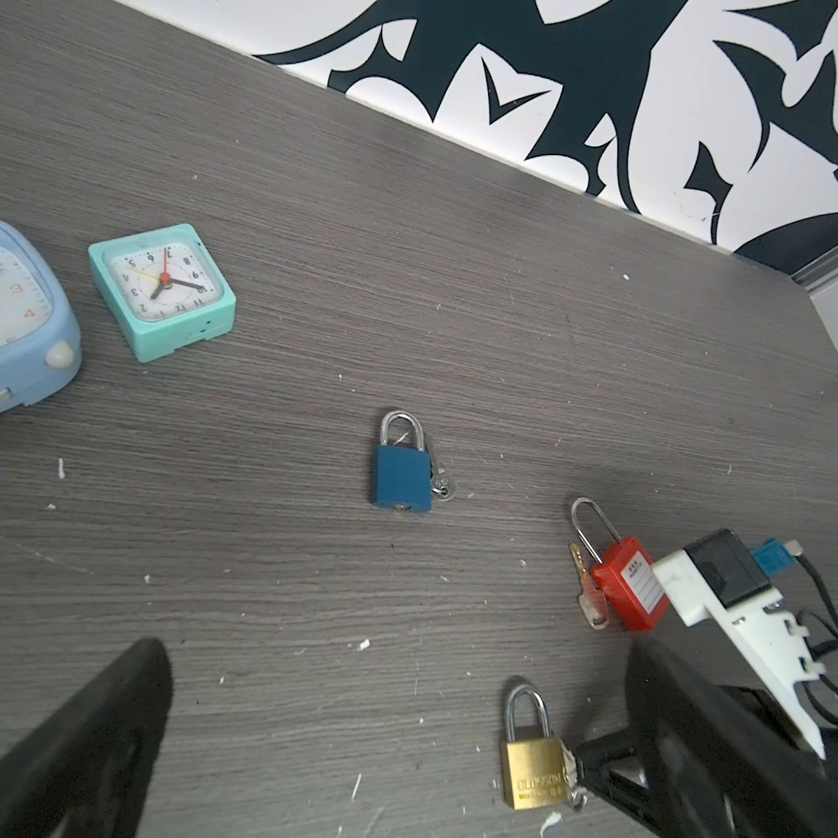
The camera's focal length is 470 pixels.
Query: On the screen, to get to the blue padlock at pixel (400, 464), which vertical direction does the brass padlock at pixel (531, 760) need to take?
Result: Up
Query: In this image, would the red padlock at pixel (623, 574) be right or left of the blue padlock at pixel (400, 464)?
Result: Right
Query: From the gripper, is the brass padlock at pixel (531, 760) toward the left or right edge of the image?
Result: Right
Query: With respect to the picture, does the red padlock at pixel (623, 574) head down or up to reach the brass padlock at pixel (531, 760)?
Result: Down
